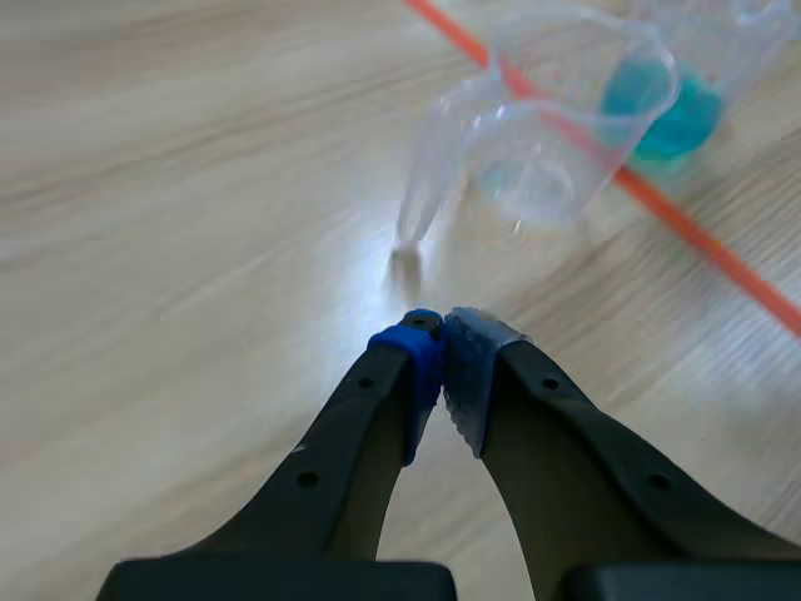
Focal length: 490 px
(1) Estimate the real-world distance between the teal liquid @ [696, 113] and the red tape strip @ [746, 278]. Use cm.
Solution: Approximately 11.3 centimetres.
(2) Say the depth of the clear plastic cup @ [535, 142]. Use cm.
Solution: Approximately 23.5 centimetres.
